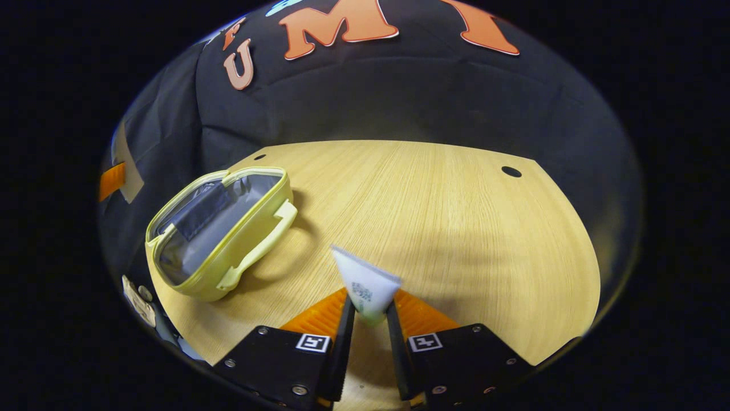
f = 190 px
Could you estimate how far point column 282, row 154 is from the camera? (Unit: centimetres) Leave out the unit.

56.4

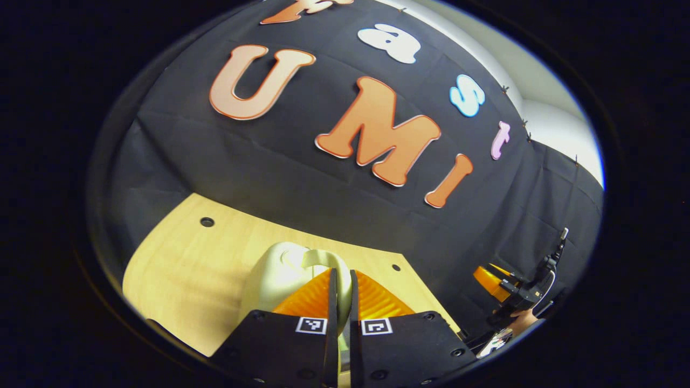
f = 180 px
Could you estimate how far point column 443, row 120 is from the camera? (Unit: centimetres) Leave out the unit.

53.9

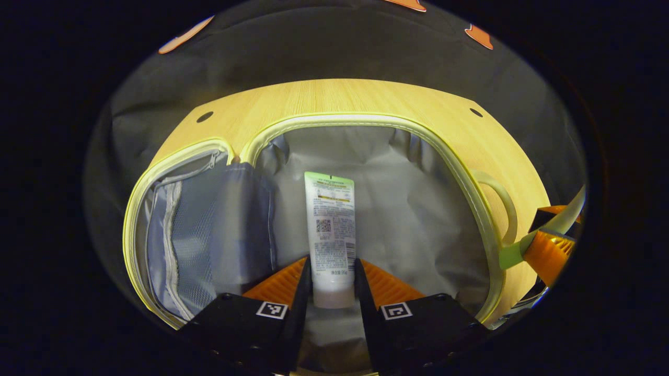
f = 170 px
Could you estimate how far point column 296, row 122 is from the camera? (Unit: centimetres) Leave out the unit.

19.0

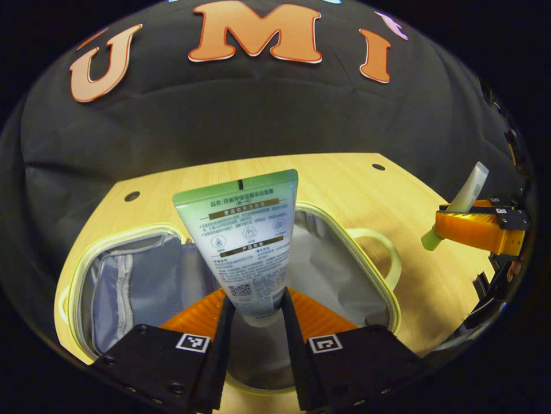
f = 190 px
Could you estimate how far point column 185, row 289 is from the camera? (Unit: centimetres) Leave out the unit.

19.8

